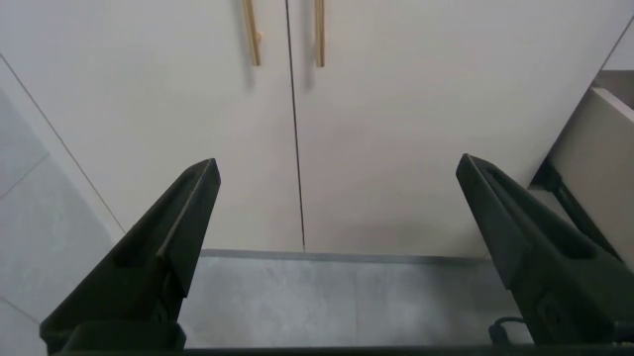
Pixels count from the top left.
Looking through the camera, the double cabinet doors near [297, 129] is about 46.2 cm away.
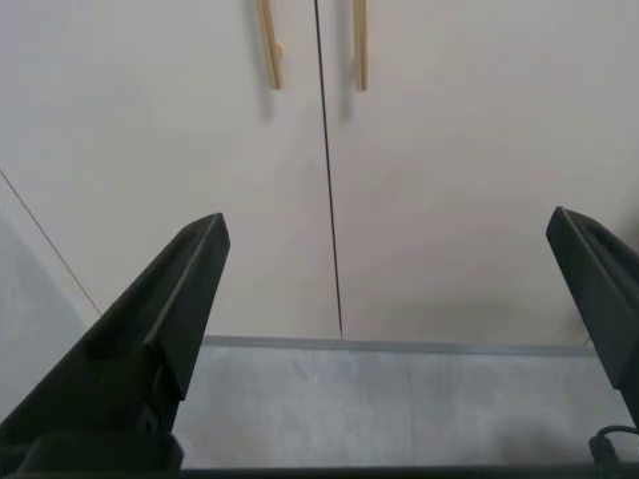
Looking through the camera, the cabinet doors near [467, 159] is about 44.0 cm away.
